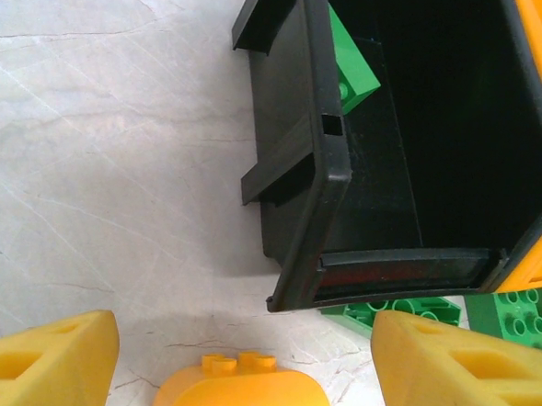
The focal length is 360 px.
[request] Hit the green lego @ (508, 317) from its right side, as seen in the image: would it move toward the picture's middle?
Options: yes | no
[reply] yes
[request] Nudging the green lego @ (508, 317) so it sits further from the image's vertical centre line means moving it which way, left or right?
Options: left | right
[reply] right
